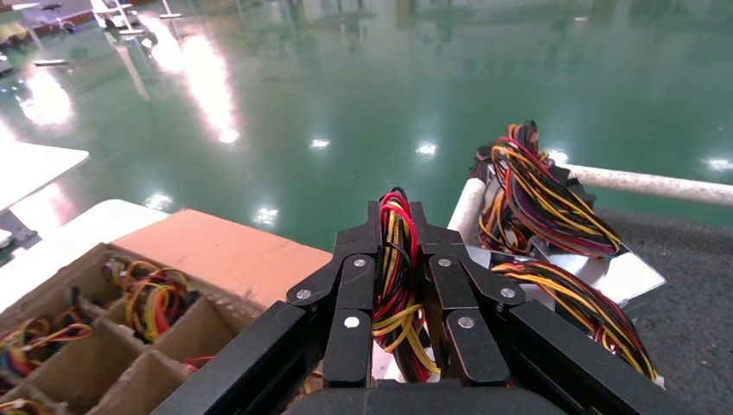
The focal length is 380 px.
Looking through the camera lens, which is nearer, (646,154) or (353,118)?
(646,154)

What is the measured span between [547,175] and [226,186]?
2204 millimetres

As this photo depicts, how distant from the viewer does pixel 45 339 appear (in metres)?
0.41

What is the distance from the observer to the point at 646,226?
21.19 inches

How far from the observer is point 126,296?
1.515ft

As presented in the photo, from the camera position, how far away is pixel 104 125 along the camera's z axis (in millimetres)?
3095

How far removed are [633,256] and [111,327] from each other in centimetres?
55.1

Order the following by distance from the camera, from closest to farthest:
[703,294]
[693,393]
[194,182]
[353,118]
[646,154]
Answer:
[693,393]
[703,294]
[646,154]
[194,182]
[353,118]

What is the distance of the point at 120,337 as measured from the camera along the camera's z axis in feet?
1.44

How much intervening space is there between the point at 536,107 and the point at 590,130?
0.41 m

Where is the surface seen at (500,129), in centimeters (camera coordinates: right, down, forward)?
(82.3, -51.7, 235.8)

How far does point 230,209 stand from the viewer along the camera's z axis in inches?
81.41

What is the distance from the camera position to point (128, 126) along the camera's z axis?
302.7cm

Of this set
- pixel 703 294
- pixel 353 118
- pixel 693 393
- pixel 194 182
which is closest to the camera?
pixel 693 393

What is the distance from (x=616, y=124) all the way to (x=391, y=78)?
1709mm

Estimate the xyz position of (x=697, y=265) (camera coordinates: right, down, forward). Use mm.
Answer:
(420, 69, 478)

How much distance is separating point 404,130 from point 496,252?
223.3cm

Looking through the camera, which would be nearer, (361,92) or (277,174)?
(277,174)

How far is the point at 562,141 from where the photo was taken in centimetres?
215.1

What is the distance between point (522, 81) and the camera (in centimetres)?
282.7

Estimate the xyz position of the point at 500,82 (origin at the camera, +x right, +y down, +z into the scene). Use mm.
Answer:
(995, -985, 2862)

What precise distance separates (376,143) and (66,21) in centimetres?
650.7

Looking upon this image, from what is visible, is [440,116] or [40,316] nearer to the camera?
[40,316]
